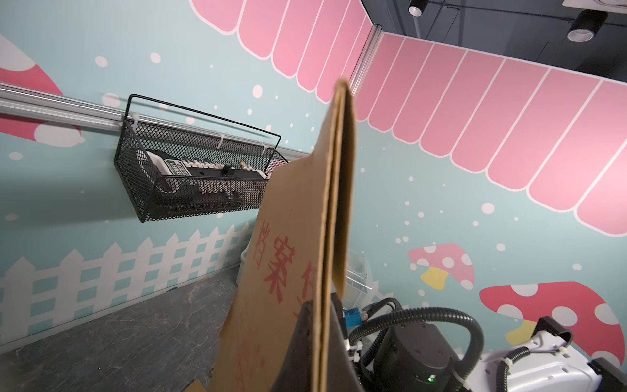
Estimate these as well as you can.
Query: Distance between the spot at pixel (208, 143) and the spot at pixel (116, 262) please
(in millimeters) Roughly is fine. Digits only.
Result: 324
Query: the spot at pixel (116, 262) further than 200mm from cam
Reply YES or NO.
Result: YES
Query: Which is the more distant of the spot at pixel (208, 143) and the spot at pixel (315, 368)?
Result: spot at pixel (208, 143)
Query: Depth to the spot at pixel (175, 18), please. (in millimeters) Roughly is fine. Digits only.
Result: 389
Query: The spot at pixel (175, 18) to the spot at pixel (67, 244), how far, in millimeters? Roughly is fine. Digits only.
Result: 438
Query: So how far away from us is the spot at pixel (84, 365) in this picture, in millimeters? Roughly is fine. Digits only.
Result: 406
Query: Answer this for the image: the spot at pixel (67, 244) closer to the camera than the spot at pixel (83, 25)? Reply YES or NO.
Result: NO
